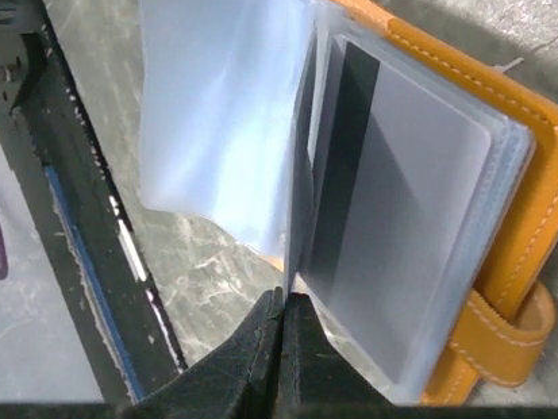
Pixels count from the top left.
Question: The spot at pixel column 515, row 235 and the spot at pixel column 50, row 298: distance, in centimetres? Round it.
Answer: Approx. 37 centimetres.

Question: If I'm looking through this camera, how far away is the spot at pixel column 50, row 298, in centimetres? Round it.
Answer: Approx. 42 centimetres.

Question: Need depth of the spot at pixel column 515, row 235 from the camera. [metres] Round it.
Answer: Approx. 0.13 metres.

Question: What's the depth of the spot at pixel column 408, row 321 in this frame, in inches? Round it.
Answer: Approx. 6 inches.

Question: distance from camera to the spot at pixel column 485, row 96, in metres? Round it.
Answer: Approx. 0.13 metres.

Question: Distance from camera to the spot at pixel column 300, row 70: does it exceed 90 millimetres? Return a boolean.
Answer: True

